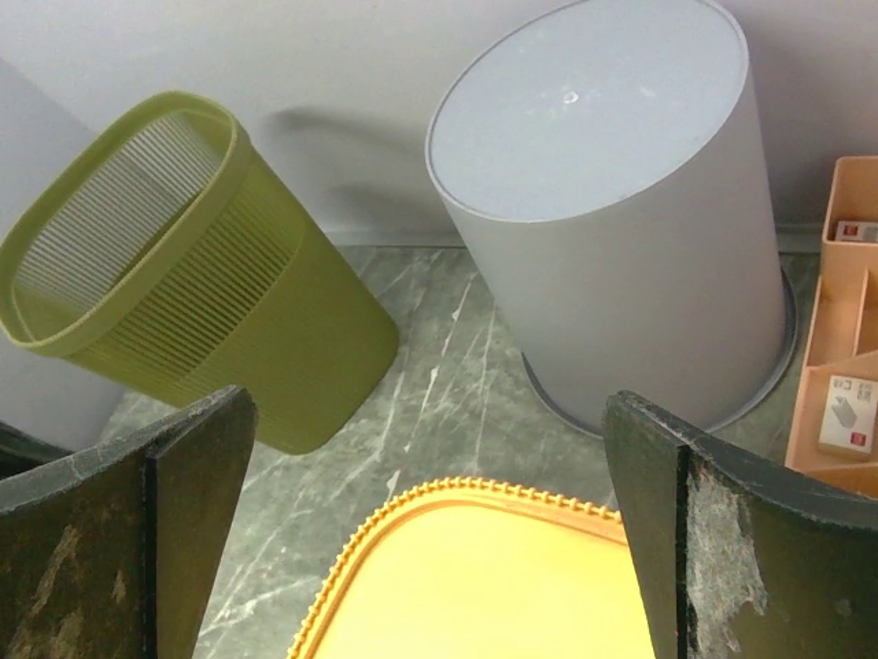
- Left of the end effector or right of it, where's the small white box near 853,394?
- Right.
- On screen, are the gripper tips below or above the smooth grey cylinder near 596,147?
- Below.
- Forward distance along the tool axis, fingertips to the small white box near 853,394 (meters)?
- 0.150 m.
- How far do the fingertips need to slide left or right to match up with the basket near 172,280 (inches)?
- 7.9 in to the left.
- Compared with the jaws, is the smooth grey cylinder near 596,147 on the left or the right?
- Right.
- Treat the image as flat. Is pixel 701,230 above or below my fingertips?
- Above.
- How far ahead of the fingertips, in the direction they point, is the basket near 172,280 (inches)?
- 8.8 in.
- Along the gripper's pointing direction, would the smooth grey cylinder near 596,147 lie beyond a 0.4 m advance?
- Nope.
